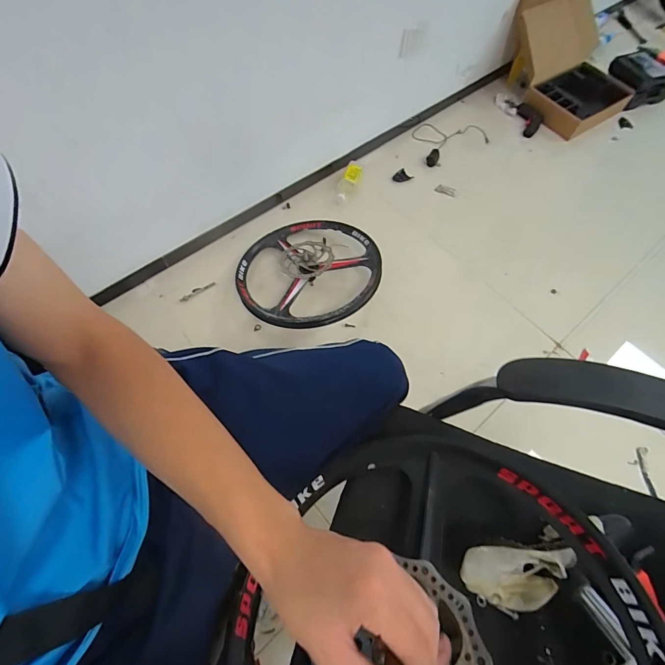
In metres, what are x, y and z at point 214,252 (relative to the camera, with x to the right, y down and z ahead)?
(-0.370, -0.250, 1.201)

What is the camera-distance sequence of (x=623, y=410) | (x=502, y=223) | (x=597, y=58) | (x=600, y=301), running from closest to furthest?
(x=623, y=410), (x=600, y=301), (x=502, y=223), (x=597, y=58)

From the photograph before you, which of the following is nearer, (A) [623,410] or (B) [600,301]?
(A) [623,410]

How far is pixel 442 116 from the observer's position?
61.61 inches

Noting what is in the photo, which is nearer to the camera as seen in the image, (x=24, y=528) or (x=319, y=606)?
(x=319, y=606)

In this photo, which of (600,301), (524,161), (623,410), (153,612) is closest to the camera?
(623,410)

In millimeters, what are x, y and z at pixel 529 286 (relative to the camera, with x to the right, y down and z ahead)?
(621, -146, 1205)

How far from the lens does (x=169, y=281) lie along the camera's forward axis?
3.725 feet

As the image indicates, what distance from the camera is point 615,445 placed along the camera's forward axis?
0.99 m

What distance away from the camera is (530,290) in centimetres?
120.1

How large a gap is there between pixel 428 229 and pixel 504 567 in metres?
1.10

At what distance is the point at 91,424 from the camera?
14.85 inches

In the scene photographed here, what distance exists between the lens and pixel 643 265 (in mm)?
1262

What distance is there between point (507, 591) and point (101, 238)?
105.9 centimetres

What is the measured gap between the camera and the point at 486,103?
162.3 centimetres

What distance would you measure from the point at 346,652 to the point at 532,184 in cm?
155.9

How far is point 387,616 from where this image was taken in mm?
226

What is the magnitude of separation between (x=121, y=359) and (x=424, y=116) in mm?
1668

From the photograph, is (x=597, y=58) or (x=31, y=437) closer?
(x=31, y=437)

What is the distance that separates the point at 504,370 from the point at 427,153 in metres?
1.30

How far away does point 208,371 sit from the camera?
48.5 cm

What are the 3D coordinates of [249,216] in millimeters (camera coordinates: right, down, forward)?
(-269, -376, 1242)
